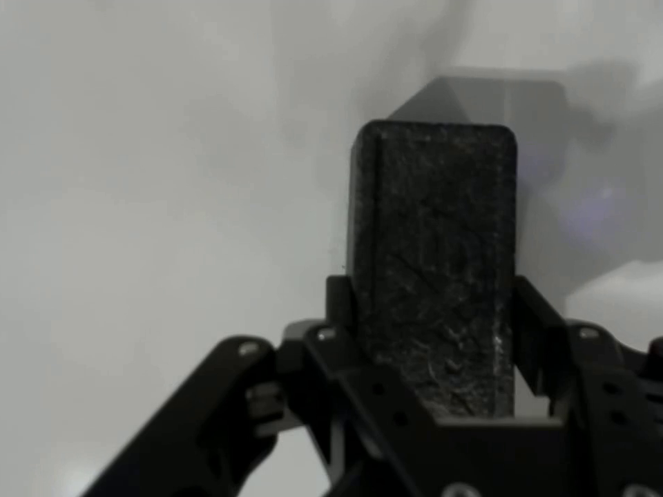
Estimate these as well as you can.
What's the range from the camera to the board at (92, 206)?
approximately 19.1 centimetres
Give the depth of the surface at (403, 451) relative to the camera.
approximately 7.8 centimetres
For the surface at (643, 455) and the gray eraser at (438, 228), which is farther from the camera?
the gray eraser at (438, 228)
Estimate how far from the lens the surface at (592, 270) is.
approximately 18.9 centimetres
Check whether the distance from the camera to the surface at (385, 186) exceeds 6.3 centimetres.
yep
